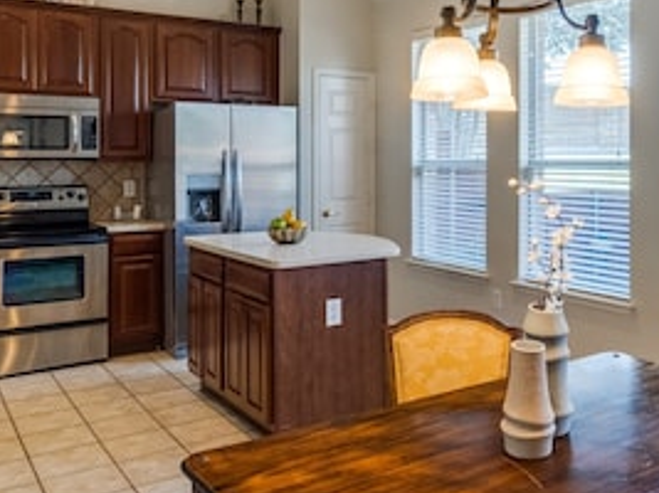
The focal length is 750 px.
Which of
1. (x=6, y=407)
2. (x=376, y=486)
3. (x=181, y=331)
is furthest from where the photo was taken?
(x=181, y=331)

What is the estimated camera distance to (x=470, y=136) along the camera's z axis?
16.6 ft

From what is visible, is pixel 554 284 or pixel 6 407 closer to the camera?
pixel 554 284

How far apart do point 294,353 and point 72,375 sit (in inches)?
84.5

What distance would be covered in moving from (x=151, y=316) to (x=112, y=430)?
5.04 feet

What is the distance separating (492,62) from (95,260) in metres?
4.04

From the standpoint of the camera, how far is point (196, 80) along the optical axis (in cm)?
582

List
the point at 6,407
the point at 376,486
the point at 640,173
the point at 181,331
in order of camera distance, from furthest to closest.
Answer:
the point at 181,331 > the point at 6,407 > the point at 640,173 > the point at 376,486

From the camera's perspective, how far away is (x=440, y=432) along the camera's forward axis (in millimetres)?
1827

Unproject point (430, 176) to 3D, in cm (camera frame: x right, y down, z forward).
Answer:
(76, -52, 548)

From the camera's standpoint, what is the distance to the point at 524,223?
4591mm

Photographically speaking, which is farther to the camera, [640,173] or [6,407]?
[6,407]

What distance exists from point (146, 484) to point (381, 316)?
1.25 metres

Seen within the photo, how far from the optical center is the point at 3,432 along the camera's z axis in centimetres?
427

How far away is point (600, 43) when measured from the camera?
1.76m

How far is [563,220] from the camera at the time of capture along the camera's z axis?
4.32 meters

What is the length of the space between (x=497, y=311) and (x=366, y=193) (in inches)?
67.2

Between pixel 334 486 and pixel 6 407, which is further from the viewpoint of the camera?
pixel 6 407

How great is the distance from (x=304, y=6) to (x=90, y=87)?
1.65 metres

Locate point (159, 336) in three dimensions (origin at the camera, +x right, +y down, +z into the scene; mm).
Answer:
(-1158, 603, 5718)

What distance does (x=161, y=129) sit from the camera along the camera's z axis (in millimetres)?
5569

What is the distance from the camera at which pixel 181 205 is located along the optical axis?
5.38 meters

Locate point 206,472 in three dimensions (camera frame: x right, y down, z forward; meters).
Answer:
(-0.24, 0.46, 1.69)
